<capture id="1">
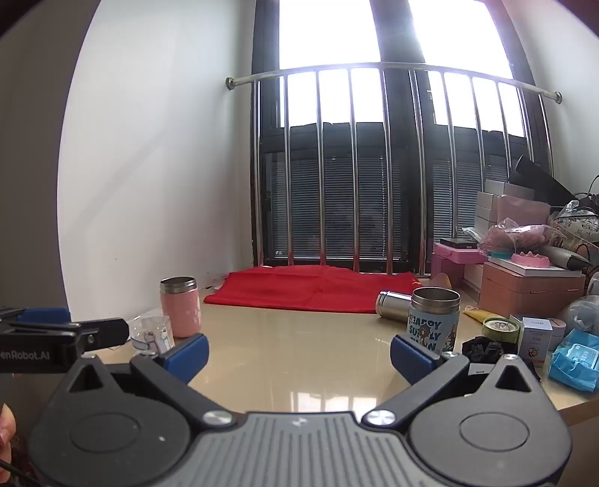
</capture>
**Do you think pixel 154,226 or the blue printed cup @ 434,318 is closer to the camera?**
blue printed cup @ 434,318

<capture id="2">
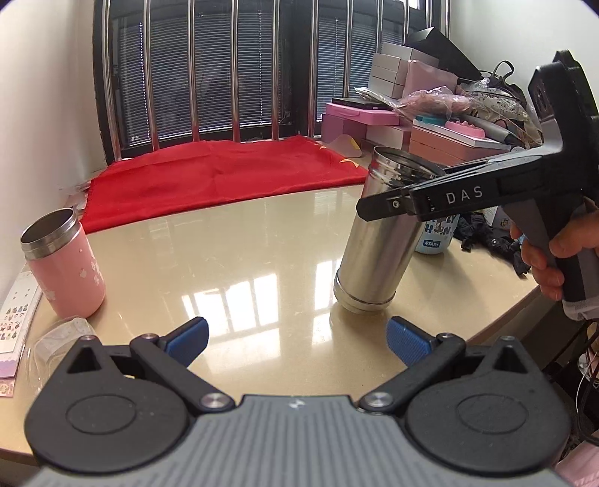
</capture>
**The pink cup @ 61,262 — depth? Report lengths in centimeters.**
20.8

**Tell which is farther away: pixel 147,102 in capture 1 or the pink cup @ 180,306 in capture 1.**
pixel 147,102 in capture 1

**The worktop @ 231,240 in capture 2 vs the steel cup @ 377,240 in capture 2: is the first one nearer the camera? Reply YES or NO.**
NO

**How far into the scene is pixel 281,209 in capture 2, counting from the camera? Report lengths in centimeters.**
47.1

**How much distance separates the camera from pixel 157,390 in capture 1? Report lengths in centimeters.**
6.5

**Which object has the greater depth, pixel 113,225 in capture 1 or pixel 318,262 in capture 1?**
pixel 318,262 in capture 1

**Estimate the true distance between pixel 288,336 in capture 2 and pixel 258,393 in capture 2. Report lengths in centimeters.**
6.6

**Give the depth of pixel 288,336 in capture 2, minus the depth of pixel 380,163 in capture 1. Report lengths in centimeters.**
-75.1

